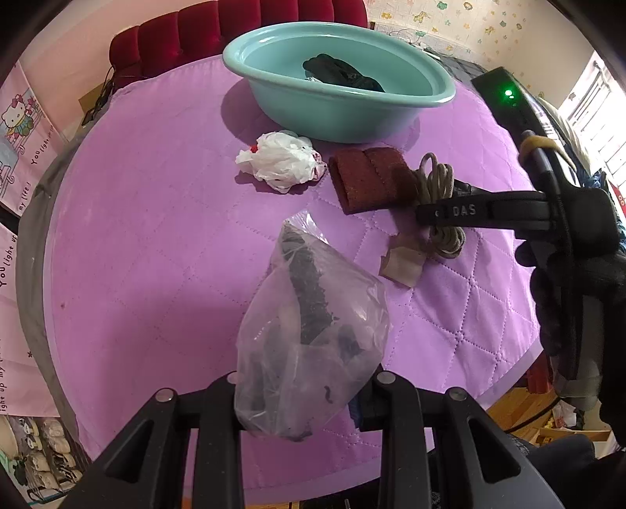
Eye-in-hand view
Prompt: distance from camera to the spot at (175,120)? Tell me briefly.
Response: About 24.2 cm from the camera.

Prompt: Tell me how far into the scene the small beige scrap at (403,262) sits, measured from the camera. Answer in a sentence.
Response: Its depth is about 18.9 cm.

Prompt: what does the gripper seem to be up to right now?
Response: picking up or moving a plastic bag

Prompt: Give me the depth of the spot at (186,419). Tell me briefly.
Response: 6.3 cm, roughly.

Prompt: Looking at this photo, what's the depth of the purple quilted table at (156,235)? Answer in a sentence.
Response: It's about 19.2 cm away.

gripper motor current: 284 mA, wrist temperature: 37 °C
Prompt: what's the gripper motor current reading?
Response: the gripper motor current is 284 mA.

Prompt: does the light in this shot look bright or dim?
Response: bright, with daylight from a window

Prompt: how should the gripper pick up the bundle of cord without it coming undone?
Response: grip around the middle, gently

